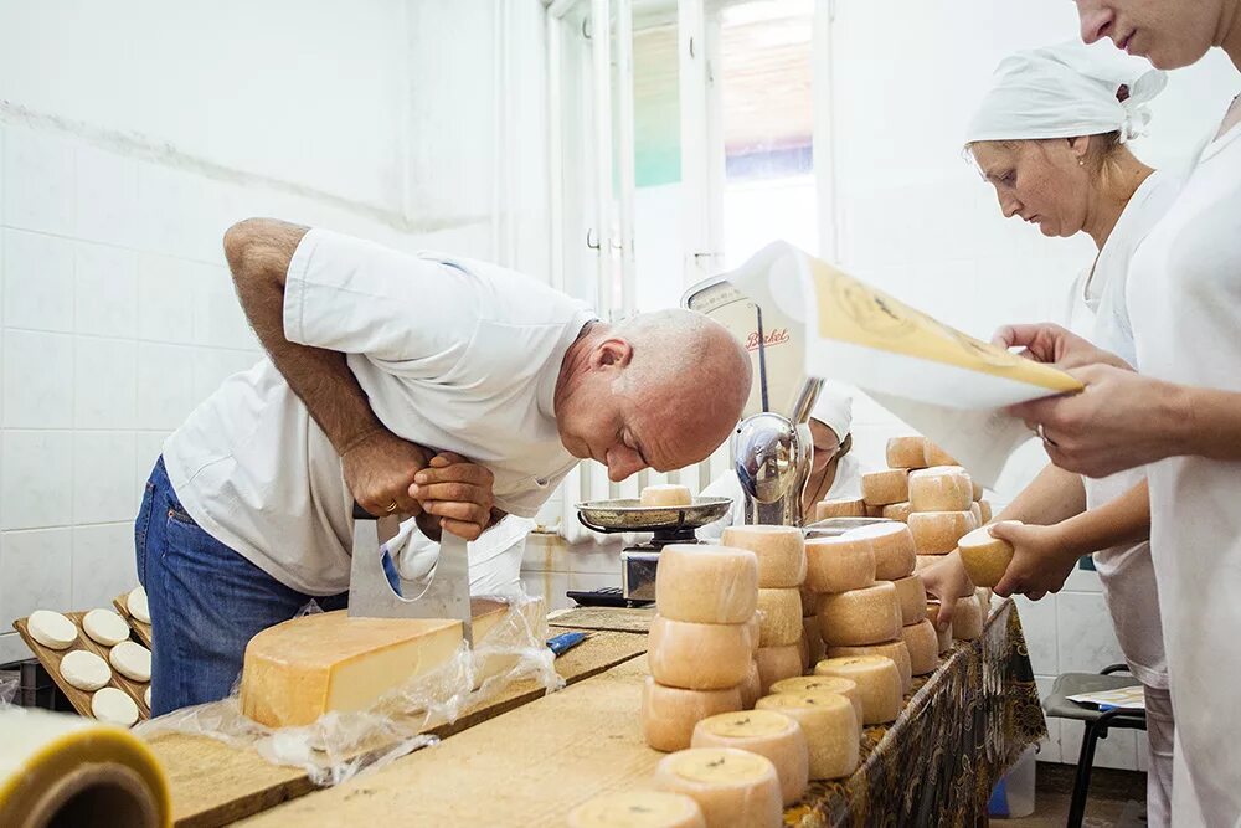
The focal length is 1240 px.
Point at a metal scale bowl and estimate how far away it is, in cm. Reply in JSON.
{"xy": [653, 524], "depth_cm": 237.1}
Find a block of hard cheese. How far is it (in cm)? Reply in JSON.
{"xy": [345, 662], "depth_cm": 156.3}
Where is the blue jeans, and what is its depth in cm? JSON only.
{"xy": [201, 602], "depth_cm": 200.1}
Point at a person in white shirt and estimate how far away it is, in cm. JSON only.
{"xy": [394, 428], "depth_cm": 191.9}
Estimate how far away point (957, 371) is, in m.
1.235
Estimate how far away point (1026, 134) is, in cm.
231.6
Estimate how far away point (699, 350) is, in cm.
179.8
